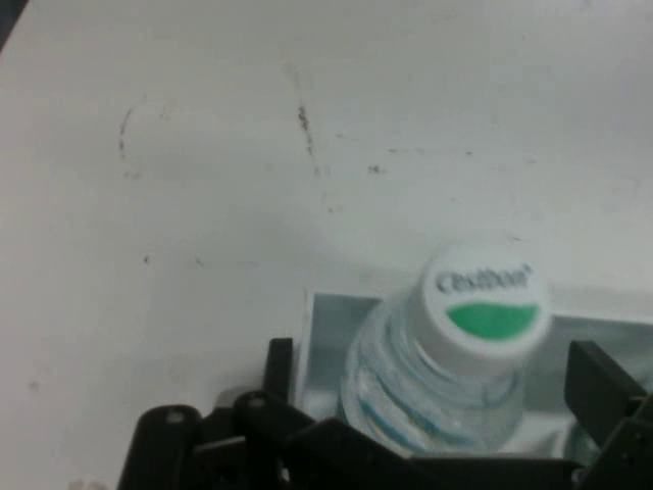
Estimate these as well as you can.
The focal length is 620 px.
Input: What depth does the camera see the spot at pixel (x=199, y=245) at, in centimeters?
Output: About 36.2cm.
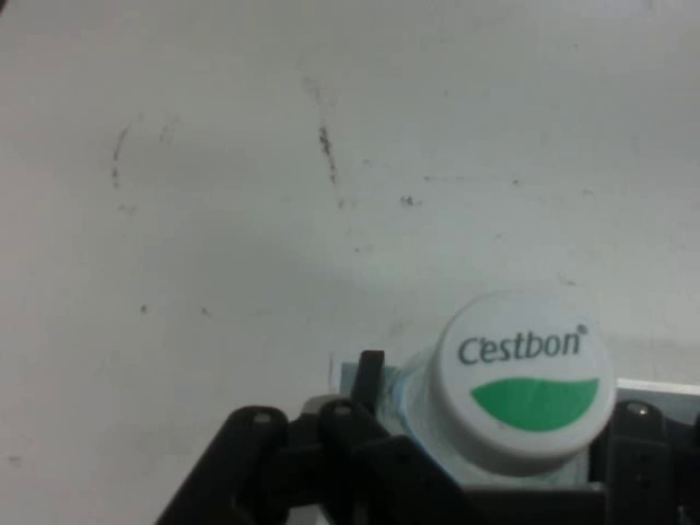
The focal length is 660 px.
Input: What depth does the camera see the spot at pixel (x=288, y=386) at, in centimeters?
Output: About 32.0cm.
